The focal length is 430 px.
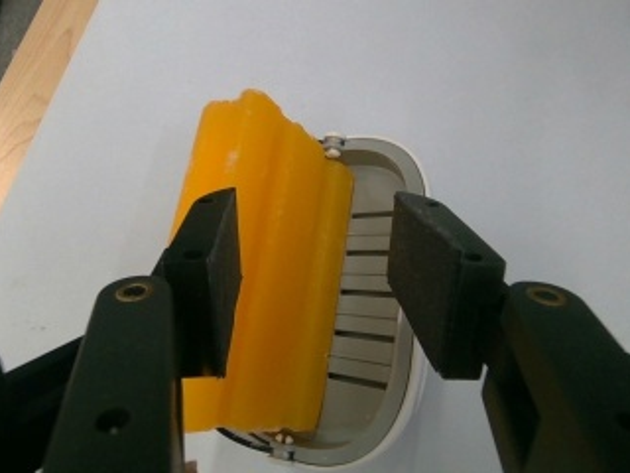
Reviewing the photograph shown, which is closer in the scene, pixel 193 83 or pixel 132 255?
pixel 132 255

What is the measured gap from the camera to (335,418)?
0.16 meters

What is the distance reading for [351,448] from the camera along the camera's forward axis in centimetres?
15.0

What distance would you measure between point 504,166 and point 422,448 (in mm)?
144

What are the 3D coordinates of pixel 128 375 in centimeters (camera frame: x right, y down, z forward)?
(-2.4, 1.8, 5.4)

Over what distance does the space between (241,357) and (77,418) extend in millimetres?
97

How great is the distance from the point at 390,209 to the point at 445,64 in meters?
0.12

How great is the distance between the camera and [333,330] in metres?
0.17

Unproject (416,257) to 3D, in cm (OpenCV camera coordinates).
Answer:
(2.3, 0.5, 9.8)

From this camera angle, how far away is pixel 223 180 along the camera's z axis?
0.478 feet

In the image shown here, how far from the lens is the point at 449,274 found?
0.275ft

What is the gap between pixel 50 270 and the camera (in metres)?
0.22

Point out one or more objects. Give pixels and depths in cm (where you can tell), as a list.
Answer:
- orange soap-like bar (270, 286): 15.1 cm
- white slatted dish (392, 188)

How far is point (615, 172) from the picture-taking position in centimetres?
22.4

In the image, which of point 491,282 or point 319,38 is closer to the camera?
point 491,282

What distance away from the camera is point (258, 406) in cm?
14.5

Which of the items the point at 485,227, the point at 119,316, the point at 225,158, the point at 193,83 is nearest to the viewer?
the point at 119,316

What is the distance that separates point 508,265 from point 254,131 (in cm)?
13.9
